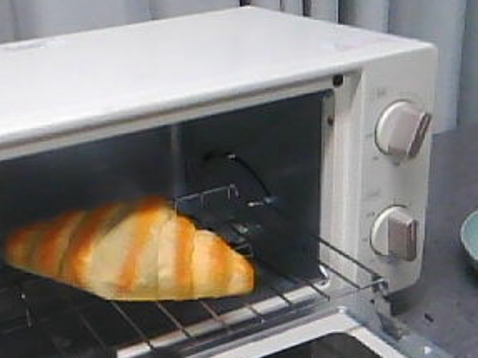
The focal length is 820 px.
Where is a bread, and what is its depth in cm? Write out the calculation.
Location: (119, 250)
Endpoints: (4, 248), (230, 248)
Size in pixels = 230 - 4 = 226 px
True size ~ 14.3 cm
Distance = focal length * true size / size in pixels = 820 * 14.3 / 226 = 51.9 cm
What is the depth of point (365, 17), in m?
0.886
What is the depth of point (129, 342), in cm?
51.2
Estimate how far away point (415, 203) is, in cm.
55.7
